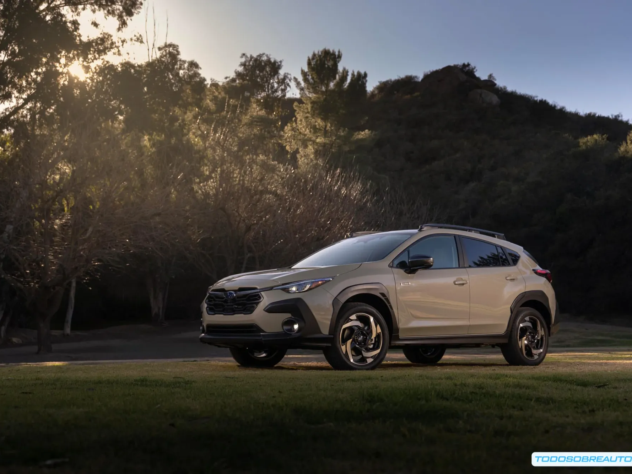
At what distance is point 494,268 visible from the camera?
39.3 feet

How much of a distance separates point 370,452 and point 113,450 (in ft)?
4.91

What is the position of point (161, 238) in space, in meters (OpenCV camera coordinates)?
(-4.78, 0.06, 26.13)

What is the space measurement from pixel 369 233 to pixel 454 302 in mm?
1591

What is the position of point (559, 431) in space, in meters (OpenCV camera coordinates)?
(1.60, 1.28, 5.56)

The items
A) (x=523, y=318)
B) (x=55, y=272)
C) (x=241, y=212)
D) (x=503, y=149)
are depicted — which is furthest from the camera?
(x=503, y=149)

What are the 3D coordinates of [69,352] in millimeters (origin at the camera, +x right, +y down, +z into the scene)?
(-8028, 3749, 27486)

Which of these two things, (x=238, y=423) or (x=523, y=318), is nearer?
(x=238, y=423)

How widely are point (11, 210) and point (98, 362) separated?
9259 millimetres

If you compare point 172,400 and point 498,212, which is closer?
point 172,400

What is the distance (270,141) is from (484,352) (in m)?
32.2

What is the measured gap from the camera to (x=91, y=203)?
25.1 meters

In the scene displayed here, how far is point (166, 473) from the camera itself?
14.6 feet

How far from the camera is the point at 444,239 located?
38.3 ft

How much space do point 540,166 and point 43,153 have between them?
41.6 metres

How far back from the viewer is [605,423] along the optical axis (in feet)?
19.3

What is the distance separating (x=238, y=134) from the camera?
34951 mm

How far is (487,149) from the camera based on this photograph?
7950cm

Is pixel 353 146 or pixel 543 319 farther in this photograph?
pixel 353 146

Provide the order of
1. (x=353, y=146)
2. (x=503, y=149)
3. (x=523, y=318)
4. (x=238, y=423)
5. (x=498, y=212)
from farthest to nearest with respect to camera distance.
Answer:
(x=503, y=149) → (x=353, y=146) → (x=498, y=212) → (x=523, y=318) → (x=238, y=423)

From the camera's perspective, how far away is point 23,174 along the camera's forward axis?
2399 cm

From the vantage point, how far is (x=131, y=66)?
34.0m

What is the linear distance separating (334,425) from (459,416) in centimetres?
97
